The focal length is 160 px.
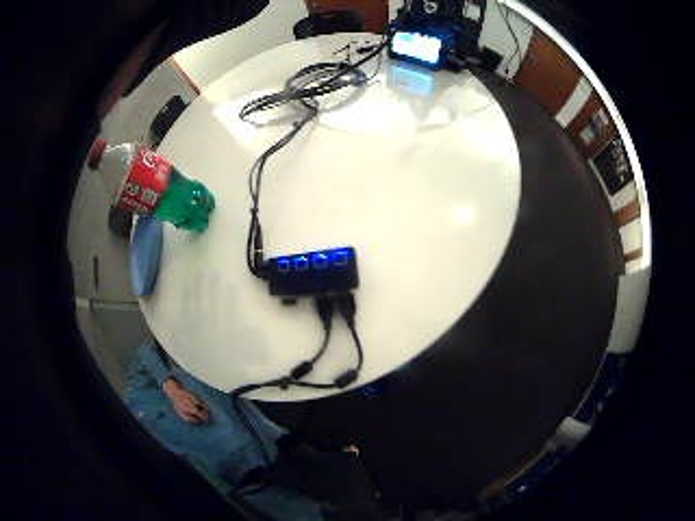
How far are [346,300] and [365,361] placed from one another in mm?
70

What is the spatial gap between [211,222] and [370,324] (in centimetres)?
26.7

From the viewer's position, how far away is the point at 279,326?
0.162 metres

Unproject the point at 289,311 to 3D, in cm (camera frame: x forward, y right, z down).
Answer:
(16.6, -6.9, 6.6)

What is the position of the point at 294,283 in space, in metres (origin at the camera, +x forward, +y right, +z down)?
(0.145, -0.054, 0.030)

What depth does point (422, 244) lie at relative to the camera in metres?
0.174

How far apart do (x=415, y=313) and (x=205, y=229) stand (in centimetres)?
31.1

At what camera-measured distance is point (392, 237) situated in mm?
178

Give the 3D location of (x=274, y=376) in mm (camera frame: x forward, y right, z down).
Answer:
(147, -90, 145)

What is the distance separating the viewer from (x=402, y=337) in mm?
152

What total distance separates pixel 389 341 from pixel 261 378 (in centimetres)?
15.9

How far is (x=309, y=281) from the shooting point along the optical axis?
5.64 inches

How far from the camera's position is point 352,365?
0.486 feet

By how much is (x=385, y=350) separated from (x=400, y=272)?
84 mm

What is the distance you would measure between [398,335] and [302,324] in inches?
3.97

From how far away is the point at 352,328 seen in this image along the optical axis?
0.147 m

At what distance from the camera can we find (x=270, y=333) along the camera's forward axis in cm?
16.1

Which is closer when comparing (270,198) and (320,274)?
(320,274)

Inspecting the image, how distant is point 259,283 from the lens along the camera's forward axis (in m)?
0.174
